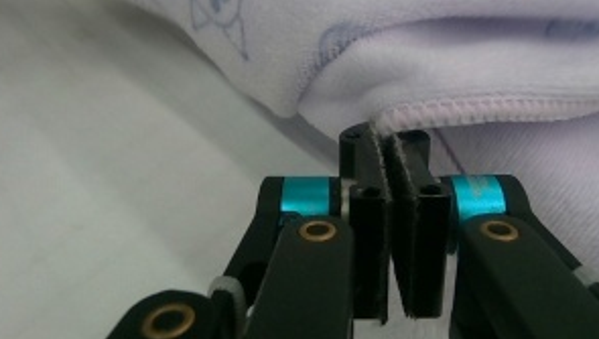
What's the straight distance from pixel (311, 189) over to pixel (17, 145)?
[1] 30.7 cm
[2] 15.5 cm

2

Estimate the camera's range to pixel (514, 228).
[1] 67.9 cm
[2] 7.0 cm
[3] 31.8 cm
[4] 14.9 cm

2

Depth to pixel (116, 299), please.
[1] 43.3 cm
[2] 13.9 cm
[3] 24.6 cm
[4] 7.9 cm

2

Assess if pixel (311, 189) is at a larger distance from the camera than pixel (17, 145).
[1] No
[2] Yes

1

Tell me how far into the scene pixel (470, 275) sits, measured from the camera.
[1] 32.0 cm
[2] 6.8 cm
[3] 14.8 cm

2

